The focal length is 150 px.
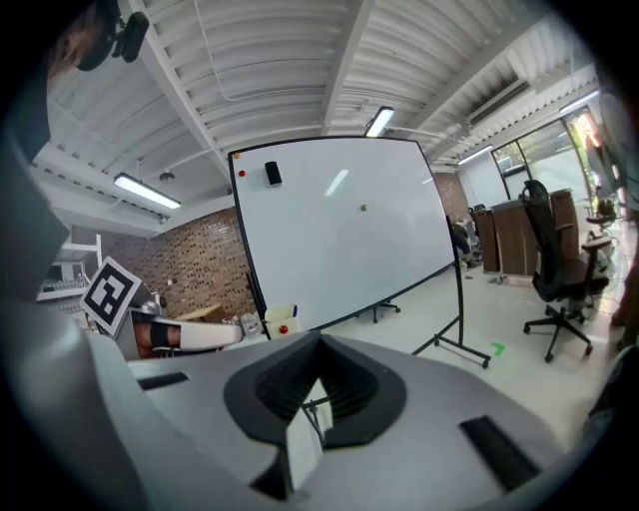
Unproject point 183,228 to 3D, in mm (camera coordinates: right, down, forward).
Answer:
(-2891, -580, 2575)

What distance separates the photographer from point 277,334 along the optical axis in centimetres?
50.9

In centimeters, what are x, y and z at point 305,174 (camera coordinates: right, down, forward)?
(-6.4, -38.9, 67.2)

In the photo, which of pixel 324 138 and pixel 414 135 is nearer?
pixel 324 138

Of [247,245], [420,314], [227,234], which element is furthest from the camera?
[227,234]

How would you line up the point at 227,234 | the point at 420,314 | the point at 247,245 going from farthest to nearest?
the point at 227,234 → the point at 420,314 → the point at 247,245

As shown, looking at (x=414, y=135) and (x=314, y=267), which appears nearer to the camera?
(x=314, y=267)

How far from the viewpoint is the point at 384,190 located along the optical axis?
2.480ft

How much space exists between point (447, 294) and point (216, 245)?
4212 millimetres

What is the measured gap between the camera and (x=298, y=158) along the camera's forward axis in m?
0.669

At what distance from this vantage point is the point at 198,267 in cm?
260.6

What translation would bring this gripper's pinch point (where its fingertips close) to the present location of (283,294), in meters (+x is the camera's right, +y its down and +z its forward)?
(-0.145, 0.119, 0.523)

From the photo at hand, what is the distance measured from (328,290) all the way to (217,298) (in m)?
2.966

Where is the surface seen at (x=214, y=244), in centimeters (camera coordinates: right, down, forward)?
(-209.4, -22.3, 268.7)

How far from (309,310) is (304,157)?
0.739m

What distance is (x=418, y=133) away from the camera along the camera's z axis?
87.83 inches

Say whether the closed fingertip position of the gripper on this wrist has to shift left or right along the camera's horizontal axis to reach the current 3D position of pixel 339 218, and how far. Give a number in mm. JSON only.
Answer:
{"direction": "right", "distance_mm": 109}

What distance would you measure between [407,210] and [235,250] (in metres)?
2.935

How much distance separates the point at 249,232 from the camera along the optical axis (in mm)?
614

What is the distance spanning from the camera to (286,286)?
24.96 inches

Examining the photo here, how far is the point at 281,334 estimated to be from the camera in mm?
508

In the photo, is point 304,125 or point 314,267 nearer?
point 314,267

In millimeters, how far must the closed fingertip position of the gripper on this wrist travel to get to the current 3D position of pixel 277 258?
554

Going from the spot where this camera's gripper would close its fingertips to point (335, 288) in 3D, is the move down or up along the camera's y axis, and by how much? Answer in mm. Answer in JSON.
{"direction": "down", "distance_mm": 102}

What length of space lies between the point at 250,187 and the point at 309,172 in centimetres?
28.6

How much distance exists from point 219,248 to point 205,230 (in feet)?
1.670

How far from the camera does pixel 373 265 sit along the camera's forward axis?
2.367 ft
